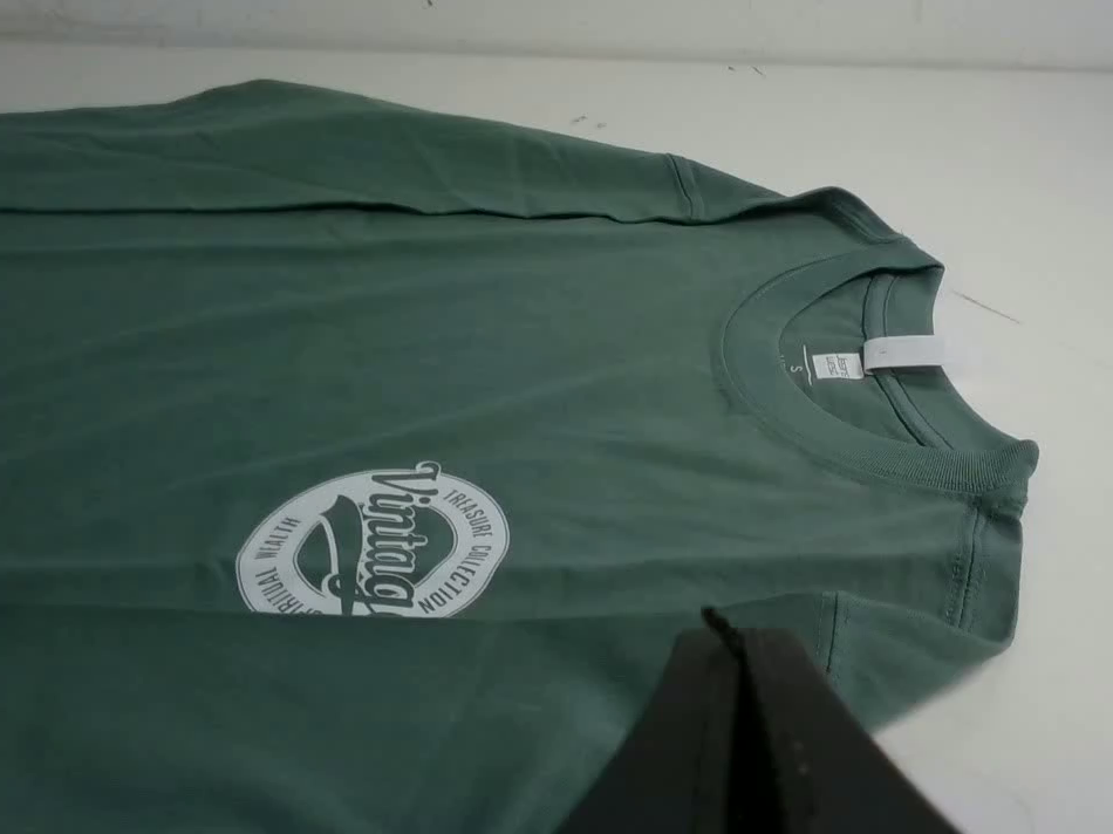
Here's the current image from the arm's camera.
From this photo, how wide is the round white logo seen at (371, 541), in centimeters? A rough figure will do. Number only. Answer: 8
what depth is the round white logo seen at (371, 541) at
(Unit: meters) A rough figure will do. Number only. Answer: 0.33
